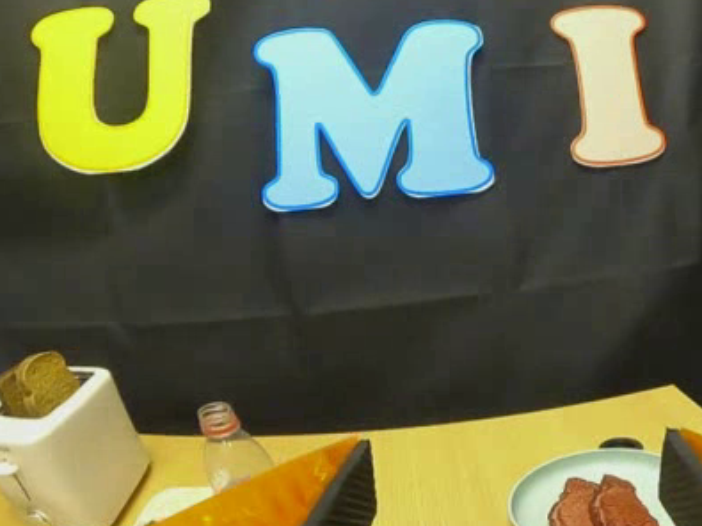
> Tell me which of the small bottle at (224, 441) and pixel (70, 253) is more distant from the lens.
Pixel (70, 253), by depth.
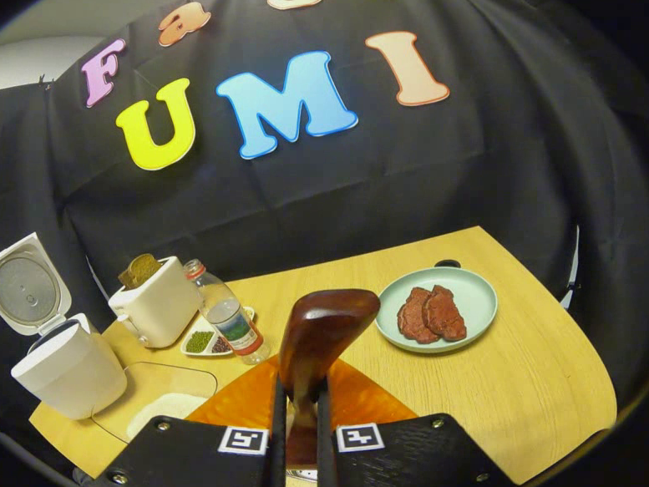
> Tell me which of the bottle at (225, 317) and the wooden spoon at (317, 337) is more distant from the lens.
The bottle, by depth.
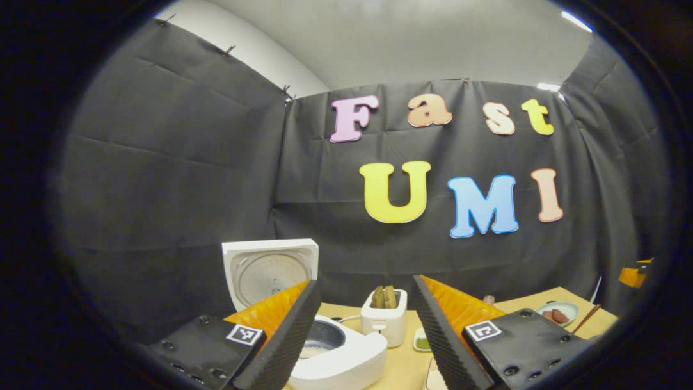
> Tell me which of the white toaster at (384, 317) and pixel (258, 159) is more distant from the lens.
Pixel (258, 159), by depth.
